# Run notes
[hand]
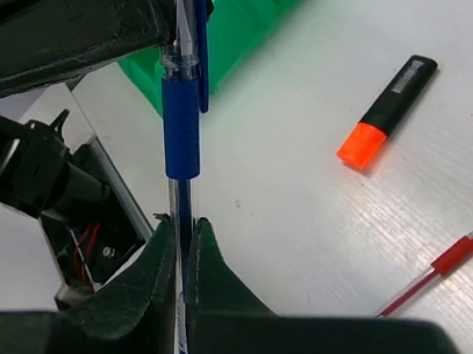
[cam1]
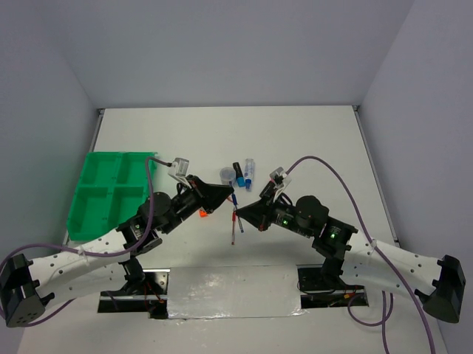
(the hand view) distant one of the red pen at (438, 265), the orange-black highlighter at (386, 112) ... orange-black highlighter
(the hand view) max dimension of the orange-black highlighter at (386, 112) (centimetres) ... 10.6
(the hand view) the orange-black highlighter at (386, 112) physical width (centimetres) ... 2.5
